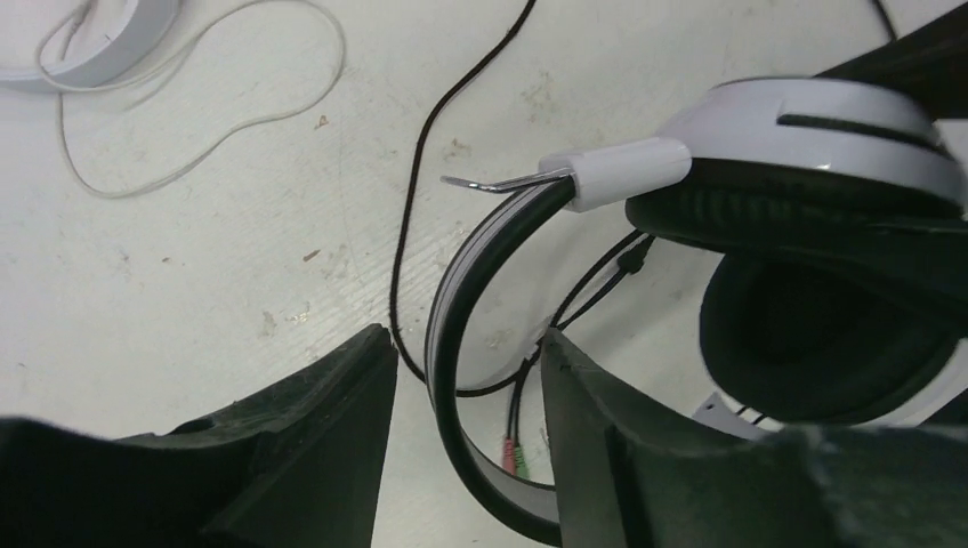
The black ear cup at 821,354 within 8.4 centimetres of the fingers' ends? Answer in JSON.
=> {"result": false}
